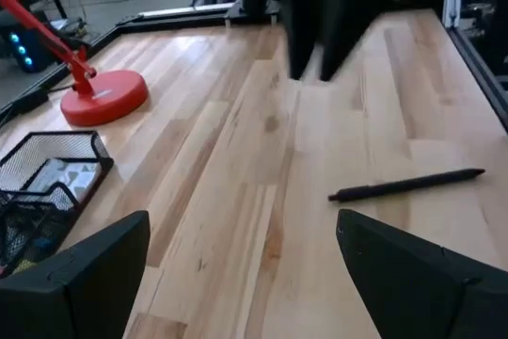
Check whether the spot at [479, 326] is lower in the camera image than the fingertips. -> yes
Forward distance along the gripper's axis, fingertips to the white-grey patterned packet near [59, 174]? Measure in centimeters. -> 26.0
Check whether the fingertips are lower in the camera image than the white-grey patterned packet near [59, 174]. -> yes
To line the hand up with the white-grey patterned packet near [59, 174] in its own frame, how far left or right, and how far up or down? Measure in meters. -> left 0.214; down 0.078
